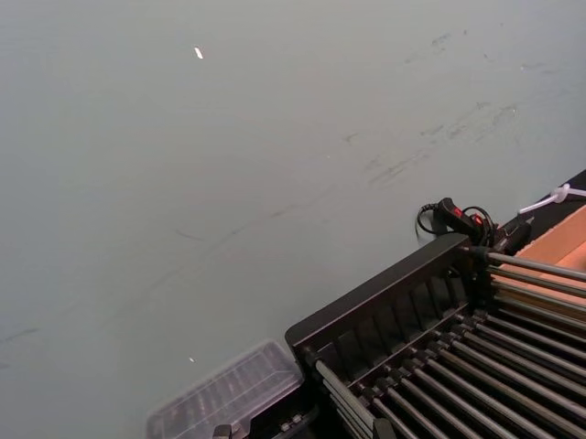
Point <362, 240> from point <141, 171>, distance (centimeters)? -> Best guess: 26.6 cm.
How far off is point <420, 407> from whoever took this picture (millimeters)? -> Close to 324 mm.
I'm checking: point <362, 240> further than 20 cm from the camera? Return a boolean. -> true
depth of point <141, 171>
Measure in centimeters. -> I'd estimate 34.4 cm.
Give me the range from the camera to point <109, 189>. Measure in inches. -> Point <109, 189> sits about 13.3 in away.
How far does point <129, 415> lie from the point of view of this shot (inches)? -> About 15.4 in.
